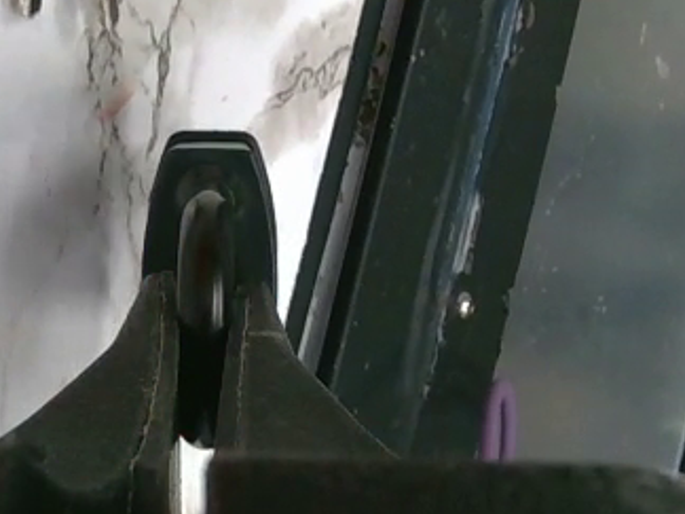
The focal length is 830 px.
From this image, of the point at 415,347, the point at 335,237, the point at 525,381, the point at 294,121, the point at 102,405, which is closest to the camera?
the point at 102,405

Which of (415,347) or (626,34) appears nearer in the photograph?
(415,347)

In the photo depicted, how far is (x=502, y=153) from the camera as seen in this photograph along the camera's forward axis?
0.379 meters

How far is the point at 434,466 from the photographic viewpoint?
0.035 m

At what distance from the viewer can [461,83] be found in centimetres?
34.4

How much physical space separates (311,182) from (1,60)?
122 mm

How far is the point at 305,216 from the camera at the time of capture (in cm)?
28.1

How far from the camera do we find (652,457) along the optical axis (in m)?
0.664

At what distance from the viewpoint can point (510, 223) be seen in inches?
15.65

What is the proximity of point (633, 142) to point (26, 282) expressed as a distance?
1.308ft

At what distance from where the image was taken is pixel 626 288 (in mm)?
544

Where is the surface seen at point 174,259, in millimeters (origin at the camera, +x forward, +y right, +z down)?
(150, -31, 0)

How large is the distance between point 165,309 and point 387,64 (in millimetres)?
202

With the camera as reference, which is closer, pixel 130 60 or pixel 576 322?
pixel 130 60

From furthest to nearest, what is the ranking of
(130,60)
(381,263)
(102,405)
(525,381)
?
(525,381) > (381,263) > (130,60) > (102,405)

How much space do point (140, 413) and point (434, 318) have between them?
27.8 centimetres

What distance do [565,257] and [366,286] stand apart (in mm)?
176

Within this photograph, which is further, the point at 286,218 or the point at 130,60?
the point at 286,218

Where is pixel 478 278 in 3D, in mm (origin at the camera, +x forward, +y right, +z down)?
(382, 60, 9)

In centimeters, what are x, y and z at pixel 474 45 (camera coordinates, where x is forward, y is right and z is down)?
(34.5, 5.4, -8.8)

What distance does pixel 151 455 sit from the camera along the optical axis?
7.7cm

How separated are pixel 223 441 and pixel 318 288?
0.220m

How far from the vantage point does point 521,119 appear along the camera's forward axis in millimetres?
385
